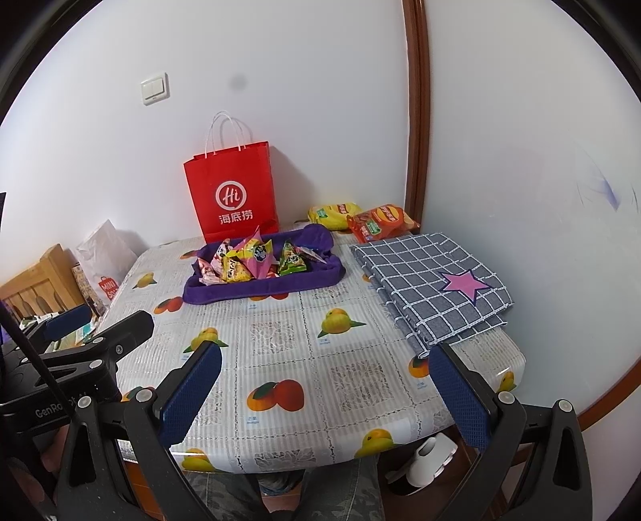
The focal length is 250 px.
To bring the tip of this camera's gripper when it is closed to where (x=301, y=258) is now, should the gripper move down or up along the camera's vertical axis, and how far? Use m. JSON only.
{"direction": "up", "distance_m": 0.070}

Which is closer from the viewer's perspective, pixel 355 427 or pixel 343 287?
pixel 355 427

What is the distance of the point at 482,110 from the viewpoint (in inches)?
15.75

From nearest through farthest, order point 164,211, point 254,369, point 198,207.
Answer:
point 254,369, point 198,207, point 164,211

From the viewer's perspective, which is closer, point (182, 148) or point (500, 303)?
point (500, 303)

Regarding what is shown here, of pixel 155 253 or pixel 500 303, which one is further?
pixel 155 253

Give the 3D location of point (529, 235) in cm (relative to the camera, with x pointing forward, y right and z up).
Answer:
(37.7, 42.1, 7.8)

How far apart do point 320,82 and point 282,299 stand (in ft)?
1.991

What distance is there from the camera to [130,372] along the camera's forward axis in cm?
32.1

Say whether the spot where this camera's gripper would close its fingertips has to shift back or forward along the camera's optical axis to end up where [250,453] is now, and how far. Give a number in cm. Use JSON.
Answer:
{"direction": "forward", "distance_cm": 11.1}

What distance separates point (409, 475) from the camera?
1.617ft

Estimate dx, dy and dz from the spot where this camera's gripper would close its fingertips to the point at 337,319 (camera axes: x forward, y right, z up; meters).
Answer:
(0.305, 0.019, -0.045)

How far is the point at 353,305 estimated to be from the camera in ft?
1.519

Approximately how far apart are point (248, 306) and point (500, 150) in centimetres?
64.7

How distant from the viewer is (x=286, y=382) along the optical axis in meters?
0.332

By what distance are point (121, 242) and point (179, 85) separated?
0.529m

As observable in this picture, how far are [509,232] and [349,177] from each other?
51.5cm

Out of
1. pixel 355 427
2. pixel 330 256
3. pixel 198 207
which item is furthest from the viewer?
pixel 198 207

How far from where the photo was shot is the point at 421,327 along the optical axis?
0.367 meters

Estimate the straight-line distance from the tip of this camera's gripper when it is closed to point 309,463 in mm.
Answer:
238

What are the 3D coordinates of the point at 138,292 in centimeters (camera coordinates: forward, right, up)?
(51.5, -49.8, -5.1)

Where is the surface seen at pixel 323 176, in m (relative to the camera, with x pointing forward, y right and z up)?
(0.740, -0.007, 0.304)

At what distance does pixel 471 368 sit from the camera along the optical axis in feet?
1.047

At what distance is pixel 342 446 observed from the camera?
25.4 cm

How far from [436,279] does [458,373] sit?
1.408ft

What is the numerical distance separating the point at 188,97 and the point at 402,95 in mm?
645

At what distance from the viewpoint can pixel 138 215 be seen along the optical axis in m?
0.647
